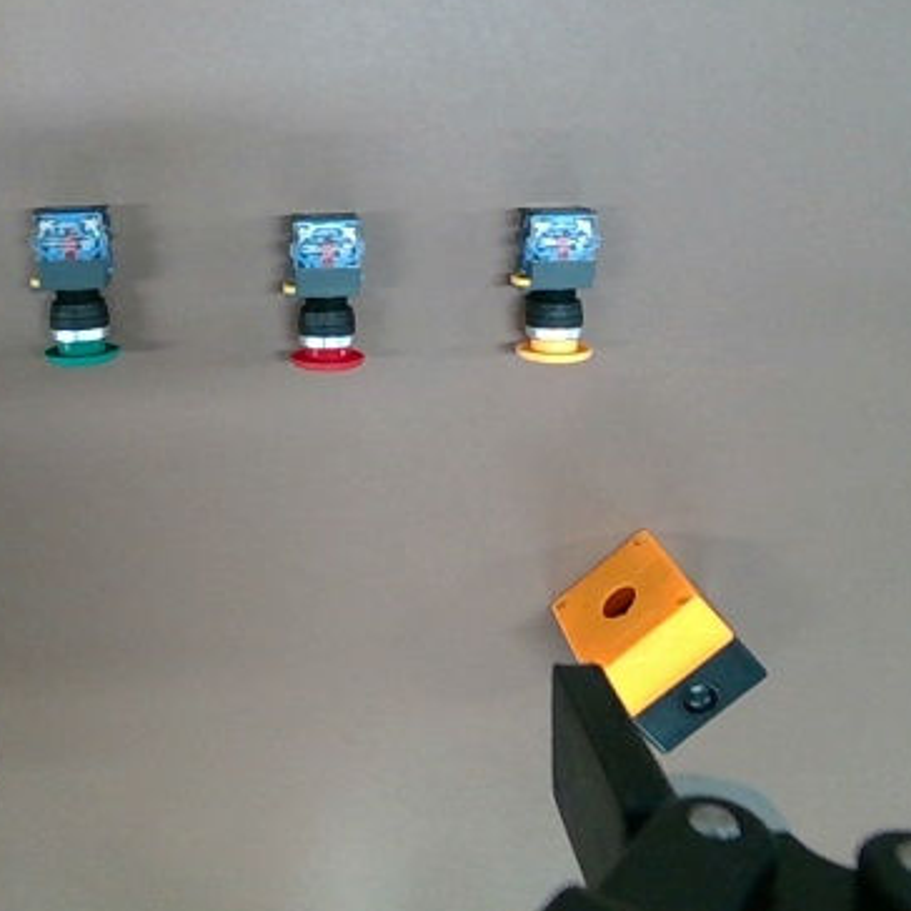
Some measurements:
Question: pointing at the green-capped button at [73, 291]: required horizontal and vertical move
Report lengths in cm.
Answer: 11.4 to the left, then 4.3 up

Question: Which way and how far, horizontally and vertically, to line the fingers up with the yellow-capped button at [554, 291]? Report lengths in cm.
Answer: 12.7 to the right, then 4.2 up

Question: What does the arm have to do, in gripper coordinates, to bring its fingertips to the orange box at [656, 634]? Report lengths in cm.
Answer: 17.7 to the right, then 12.9 down, then 30.8 forward

